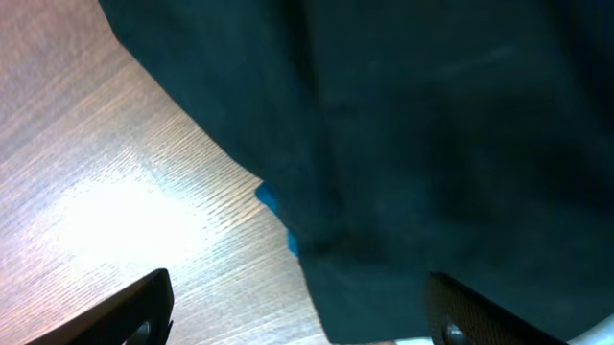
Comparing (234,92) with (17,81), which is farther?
(17,81)

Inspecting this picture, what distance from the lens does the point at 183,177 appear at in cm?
23.3

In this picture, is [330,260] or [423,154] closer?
[423,154]

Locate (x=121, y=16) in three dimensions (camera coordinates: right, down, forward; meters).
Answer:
(-0.086, -0.073, 0.145)

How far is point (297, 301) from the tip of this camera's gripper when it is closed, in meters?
0.150

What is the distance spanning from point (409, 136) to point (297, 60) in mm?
52

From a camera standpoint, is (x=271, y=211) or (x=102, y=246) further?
(x=102, y=246)

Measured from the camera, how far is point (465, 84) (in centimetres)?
9.4

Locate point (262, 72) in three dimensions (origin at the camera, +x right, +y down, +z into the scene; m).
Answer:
(-0.017, -0.041, 0.129)

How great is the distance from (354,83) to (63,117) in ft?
0.824

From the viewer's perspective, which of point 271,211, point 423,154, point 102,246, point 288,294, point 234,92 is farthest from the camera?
point 102,246

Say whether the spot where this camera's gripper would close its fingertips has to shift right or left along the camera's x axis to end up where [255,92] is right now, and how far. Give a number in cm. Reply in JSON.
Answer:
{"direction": "left", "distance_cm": 2.1}

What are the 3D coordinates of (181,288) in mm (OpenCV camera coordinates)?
(-98, 94, 249)

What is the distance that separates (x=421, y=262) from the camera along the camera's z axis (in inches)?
5.34

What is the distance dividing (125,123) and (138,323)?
0.658 feet

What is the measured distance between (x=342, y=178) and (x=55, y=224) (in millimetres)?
269

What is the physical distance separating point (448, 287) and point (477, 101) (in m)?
0.056

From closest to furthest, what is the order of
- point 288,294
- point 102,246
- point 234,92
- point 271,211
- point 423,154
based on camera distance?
point 423,154
point 234,92
point 271,211
point 288,294
point 102,246

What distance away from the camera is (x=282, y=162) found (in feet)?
0.464

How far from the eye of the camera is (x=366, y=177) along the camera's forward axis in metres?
0.117

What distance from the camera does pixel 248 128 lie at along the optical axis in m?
0.142

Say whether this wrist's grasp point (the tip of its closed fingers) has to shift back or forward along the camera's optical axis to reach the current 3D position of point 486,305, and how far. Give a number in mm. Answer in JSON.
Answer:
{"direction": "back", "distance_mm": 26}

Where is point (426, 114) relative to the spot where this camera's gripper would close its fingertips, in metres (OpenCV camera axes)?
(0.040, -0.053, 0.006)

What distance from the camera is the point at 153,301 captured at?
81mm

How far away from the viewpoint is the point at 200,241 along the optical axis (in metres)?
0.239

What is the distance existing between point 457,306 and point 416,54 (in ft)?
0.231

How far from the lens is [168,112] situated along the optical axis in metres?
0.227
